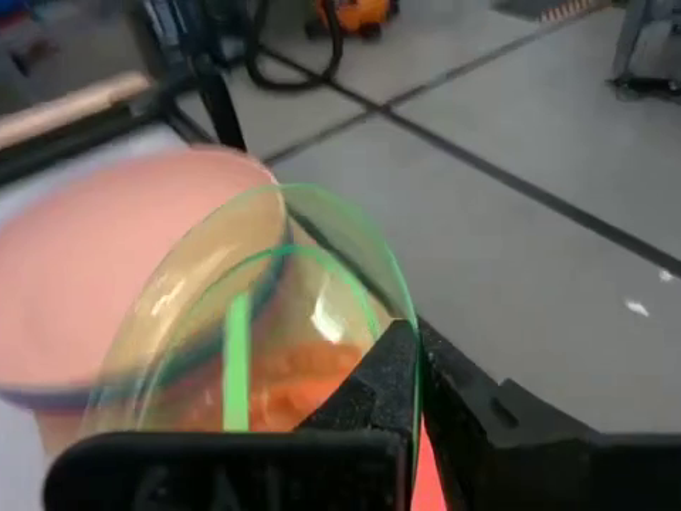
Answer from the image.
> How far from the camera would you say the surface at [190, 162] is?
315 millimetres
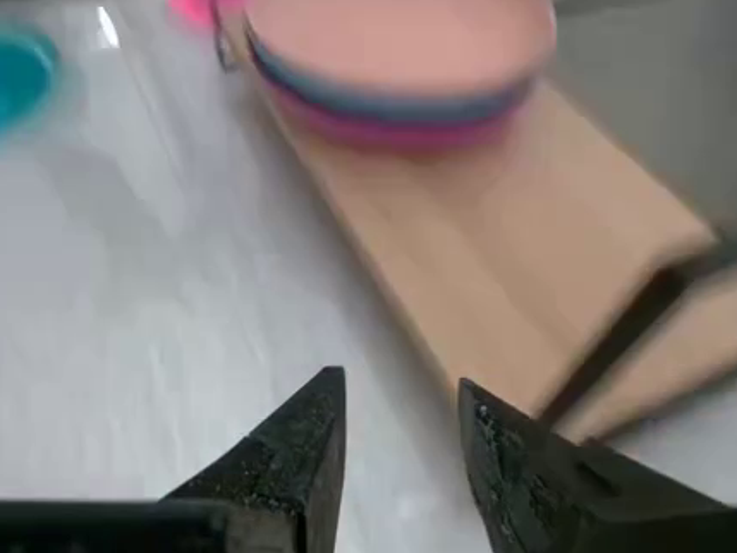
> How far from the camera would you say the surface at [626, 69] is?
2027 millimetres
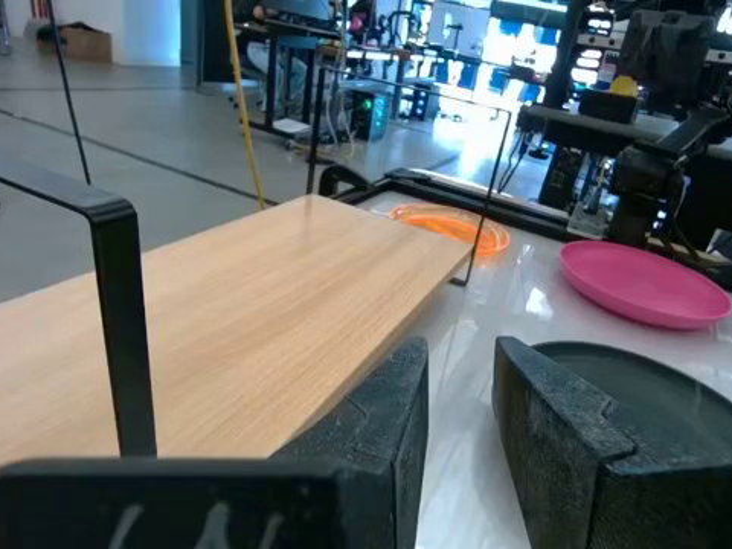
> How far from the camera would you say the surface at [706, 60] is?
451 millimetres
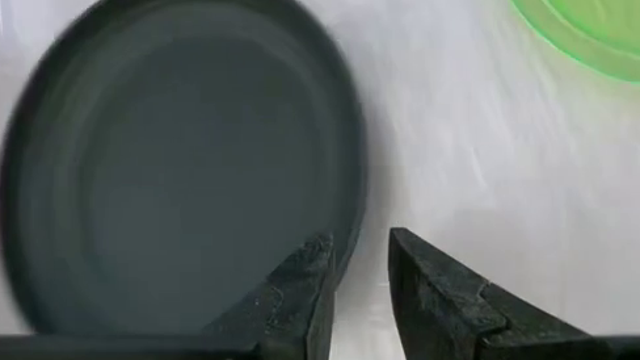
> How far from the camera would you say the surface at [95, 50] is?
231 millimetres
